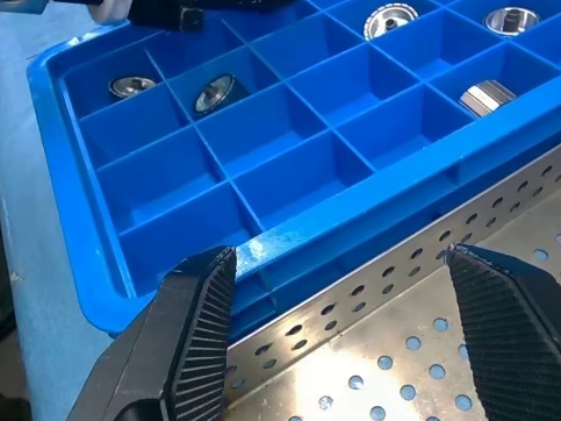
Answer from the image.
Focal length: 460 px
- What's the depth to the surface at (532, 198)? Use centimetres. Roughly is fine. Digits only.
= 22
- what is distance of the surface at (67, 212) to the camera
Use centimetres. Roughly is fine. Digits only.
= 20
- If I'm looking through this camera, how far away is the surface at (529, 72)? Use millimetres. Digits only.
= 239
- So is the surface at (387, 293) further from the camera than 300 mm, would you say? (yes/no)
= no
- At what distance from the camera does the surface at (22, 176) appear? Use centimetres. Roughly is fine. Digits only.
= 32
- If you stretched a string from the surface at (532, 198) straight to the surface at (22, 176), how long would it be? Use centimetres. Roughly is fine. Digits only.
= 32
